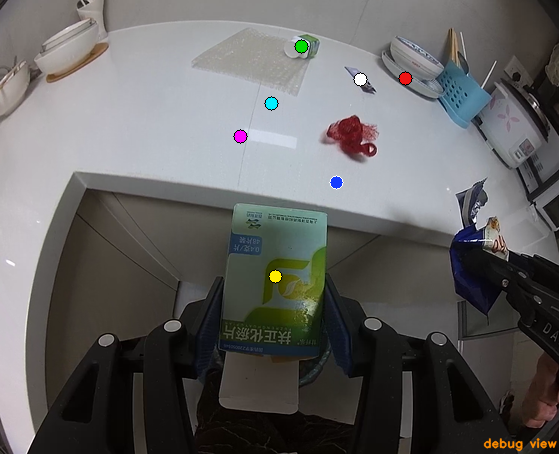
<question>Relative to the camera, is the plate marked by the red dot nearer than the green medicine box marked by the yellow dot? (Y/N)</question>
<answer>N</answer>
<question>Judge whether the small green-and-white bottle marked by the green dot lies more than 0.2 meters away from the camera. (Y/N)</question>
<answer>Y</answer>
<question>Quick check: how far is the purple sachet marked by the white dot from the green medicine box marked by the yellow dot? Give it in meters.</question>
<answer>0.428</answer>
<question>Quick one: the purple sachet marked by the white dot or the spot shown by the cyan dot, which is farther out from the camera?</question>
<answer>purple sachet marked by the white dot</answer>
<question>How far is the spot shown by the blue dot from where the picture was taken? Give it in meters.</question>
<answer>0.242</answer>
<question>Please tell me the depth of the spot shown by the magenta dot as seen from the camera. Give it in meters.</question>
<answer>0.243</answer>
